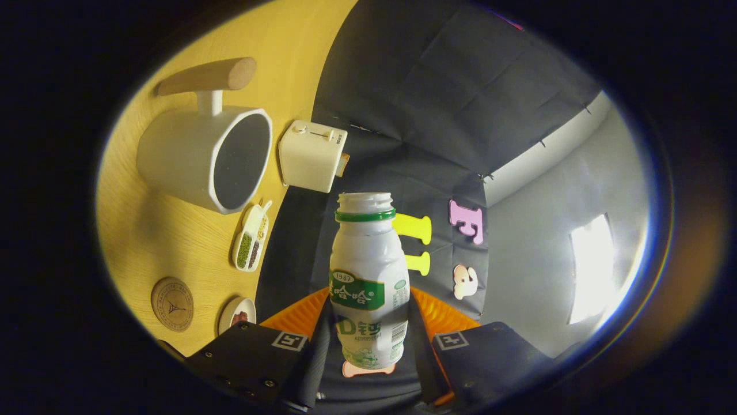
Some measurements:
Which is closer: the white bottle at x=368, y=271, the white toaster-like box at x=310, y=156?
the white bottle

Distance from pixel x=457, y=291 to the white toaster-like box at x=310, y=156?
~89.7 centimeters

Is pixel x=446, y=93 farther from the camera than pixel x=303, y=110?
yes

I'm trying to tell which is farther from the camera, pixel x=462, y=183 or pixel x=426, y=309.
pixel x=462, y=183

